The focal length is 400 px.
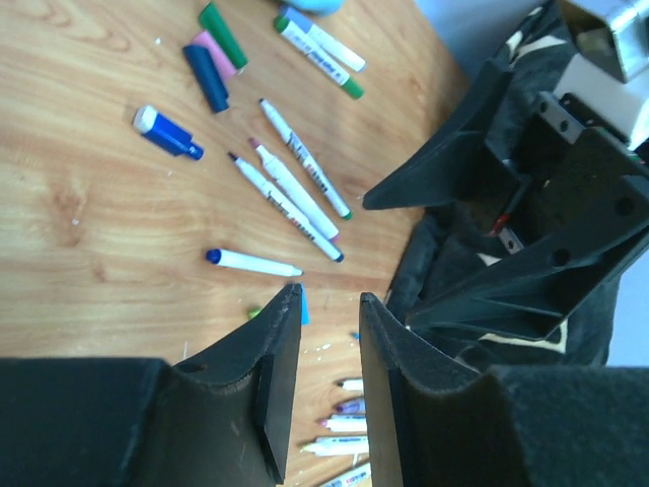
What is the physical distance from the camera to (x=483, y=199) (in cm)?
27.1

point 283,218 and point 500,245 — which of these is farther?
point 500,245

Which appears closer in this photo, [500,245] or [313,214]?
[313,214]

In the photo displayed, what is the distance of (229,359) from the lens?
0.259 feet

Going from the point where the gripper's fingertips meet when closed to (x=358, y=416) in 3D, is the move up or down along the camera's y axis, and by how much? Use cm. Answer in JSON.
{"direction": "down", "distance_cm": 12.5}

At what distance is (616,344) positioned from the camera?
0.74 m

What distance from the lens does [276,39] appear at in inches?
12.52

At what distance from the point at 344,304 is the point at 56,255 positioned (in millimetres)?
228

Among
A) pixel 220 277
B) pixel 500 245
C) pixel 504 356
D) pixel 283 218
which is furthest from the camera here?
pixel 504 356

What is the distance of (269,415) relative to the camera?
7.8 cm

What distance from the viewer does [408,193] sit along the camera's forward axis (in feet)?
0.90

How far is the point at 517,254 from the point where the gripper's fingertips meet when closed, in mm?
102

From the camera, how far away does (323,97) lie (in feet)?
1.20

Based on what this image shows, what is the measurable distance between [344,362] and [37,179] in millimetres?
256

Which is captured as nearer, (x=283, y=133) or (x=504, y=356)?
(x=283, y=133)

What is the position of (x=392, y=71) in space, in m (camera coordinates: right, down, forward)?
(0.079, -0.222, 0.499)

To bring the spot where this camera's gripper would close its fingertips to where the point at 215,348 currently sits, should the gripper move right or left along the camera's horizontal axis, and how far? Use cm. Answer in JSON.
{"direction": "left", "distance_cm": 2.5}

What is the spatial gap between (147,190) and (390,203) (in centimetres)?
15.6

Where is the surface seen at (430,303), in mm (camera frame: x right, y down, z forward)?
(52, 29, 206)

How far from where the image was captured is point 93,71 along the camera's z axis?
197 millimetres

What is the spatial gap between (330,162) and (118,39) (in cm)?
19.2

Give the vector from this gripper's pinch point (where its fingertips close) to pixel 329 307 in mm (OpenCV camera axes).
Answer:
(-1, 32, 185)

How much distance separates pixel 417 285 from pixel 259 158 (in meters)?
0.23

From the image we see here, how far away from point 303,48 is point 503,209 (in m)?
0.21

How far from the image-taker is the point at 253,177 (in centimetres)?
26.9

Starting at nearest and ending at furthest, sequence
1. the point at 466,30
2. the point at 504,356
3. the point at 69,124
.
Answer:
the point at 69,124 < the point at 504,356 < the point at 466,30

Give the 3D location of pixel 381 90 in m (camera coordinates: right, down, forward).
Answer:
(0.060, -0.184, 0.465)
